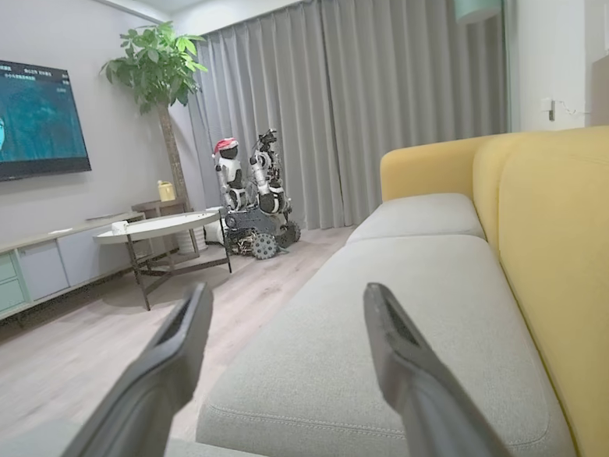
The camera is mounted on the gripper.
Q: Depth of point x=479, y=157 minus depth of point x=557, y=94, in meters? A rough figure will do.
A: 0.4
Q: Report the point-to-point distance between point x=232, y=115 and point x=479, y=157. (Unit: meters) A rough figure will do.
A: 2.6
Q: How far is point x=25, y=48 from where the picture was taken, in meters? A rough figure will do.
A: 2.5
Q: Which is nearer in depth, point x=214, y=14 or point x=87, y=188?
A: point x=87, y=188
